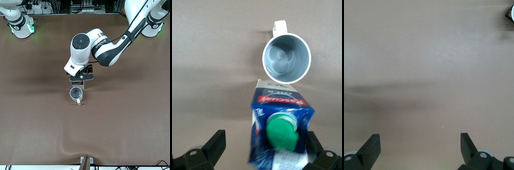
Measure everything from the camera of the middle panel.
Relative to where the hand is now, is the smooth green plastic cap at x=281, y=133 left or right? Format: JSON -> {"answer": "right"}
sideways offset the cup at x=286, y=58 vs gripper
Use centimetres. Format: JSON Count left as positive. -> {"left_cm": -3.8}
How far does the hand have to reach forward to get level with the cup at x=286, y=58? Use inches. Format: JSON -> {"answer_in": 6.5}
